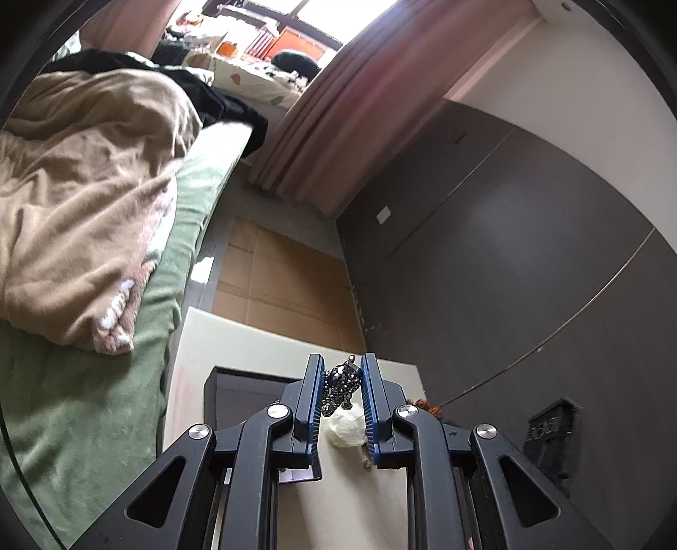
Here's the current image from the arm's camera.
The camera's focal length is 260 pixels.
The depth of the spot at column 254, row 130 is 93 cm.
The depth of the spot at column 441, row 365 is 83 cm.
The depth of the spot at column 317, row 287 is 124 cm.
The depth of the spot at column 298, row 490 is 23 cm.
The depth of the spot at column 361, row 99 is 114 cm.
